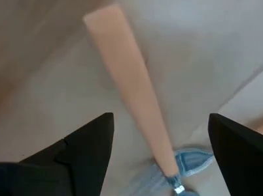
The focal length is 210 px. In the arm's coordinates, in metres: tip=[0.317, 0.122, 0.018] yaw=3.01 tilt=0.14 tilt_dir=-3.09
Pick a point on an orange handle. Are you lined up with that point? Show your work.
Orange handle: pixel (126, 72)
Going straight down, the gripper lands at: (154, 105)
Gap right in the picture ≈ -0.017 m
Gap up in the picture ≈ 0.023 m
Picture right, in the arm's axes = (cos(yaw), sin(yaw)) = (cos(3.01), sin(3.01)) = (-0.991, 0.131)
Picture up, in the arm's axes = (-sin(yaw), cos(yaw)) = (-0.131, -0.991)
Move = gap right × picture right + gap up × picture up = -0.017 × (-0.991, 0.131) + 0.023 × (-0.131, -0.991) = (0.014, -0.025) m
Goal = tip + move = (0.317, 0.122) + (0.014, -0.025) = (0.331, 0.097) m
Distance to move = √(0.014² + (-0.025)²) = 0.029 m
Lined up (within 0.02 m)? 0.029 ≥ 0.02, so no
